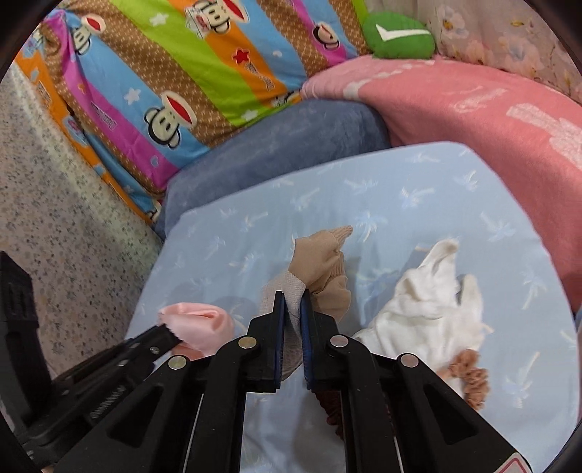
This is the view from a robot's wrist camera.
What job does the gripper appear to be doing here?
It seems to be picking up small crumpled cloth items from the blue surface.
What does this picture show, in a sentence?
A black gripper is positioned over small crumpled fabric items on a light blue patterned surface, with colorful bedding-like cloths behind.
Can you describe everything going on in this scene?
A black two-fingered gripper reaches over a pale blue surface printed with light star-like shapes, where several crumpled pieces of fabric in tan, white and pink lie near a brown scrunchie-like band. Behind it are a brightly patterned cloth with cartoon faces, a grey-blue cushion-like roll and a pink cover with pale prints. A speckled wall-like surface is on the left, and a green cushion-like item sits at the top.
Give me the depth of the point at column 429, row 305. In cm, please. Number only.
13.6
